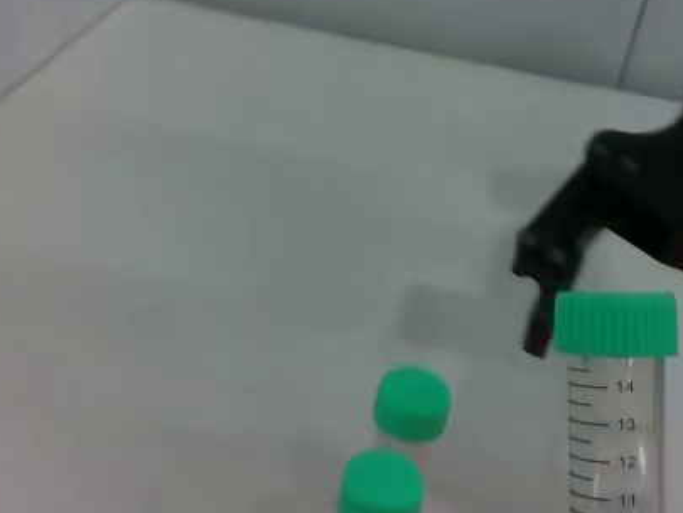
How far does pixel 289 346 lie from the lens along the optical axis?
479mm

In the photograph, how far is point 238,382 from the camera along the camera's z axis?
45.4cm

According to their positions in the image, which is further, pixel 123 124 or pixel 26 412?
pixel 123 124

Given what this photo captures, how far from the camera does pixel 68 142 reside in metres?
0.60

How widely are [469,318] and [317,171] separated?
153 mm

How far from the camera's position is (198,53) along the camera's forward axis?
73.3cm

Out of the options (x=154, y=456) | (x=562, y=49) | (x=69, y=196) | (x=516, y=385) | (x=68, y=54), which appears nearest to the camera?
(x=154, y=456)

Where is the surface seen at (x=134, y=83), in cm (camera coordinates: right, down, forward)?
(-13.6, -11.4, 67.7)

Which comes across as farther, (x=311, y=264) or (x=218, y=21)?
(x=218, y=21)

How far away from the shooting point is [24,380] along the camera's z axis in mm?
437

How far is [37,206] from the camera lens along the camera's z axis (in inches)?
21.41

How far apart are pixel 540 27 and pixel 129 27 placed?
31.2cm

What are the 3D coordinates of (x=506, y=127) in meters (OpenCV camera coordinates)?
(0.115, -0.090, 0.708)

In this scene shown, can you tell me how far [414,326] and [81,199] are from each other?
0.635 ft

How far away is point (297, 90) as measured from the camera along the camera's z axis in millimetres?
707

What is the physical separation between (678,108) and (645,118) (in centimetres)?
4.0

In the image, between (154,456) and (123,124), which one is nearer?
(154,456)

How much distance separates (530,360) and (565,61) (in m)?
0.38

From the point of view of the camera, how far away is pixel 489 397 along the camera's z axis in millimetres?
469

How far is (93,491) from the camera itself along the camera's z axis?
393 millimetres

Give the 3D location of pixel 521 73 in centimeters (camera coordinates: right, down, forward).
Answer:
(14.0, -14.2, 79.3)

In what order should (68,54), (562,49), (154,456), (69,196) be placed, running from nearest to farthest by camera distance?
1. (154,456)
2. (69,196)
3. (68,54)
4. (562,49)

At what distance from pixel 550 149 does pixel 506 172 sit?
5.5 cm
